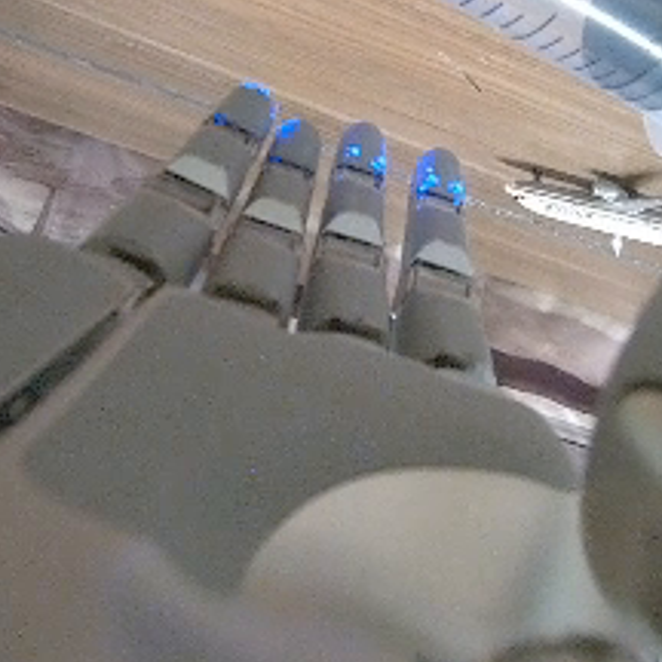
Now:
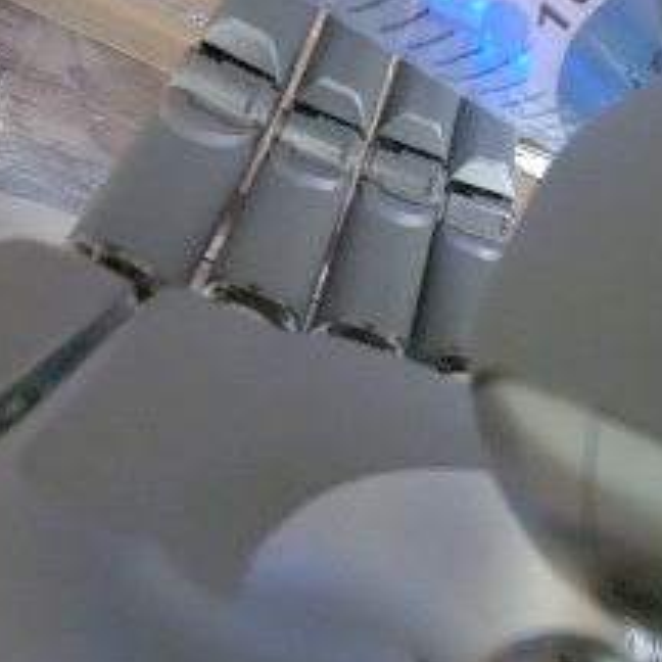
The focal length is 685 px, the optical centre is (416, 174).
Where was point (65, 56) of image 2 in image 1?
[110, 170]
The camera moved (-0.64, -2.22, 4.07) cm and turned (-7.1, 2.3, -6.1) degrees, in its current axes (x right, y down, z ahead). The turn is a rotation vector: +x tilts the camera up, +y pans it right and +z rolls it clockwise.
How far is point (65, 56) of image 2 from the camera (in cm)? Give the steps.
Match in image 1: (110, 170)
Lens distortion: small, but non-square pixels can throw off triangulation
Depth ≈ 63.8 cm
